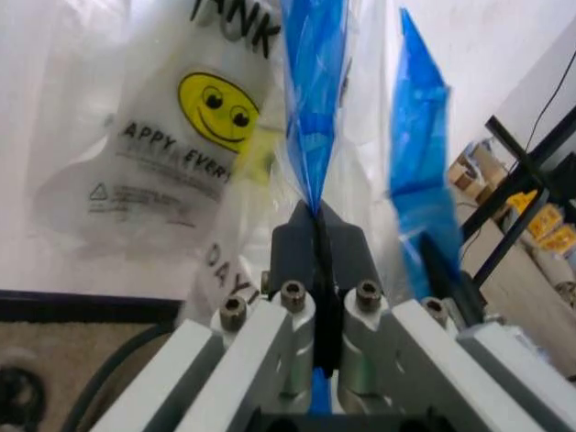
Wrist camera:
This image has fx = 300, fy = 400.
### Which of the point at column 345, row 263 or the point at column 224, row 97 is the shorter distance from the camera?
The point at column 345, row 263 is nearer the lens.

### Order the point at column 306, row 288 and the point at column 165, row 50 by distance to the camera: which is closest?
It's the point at column 306, row 288.

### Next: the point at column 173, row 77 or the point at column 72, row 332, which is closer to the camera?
The point at column 173, row 77 is closer to the camera.

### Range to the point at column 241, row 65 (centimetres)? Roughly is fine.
About 33 cm from the camera.

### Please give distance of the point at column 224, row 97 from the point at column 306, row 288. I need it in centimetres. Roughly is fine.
It comes to 28 cm.

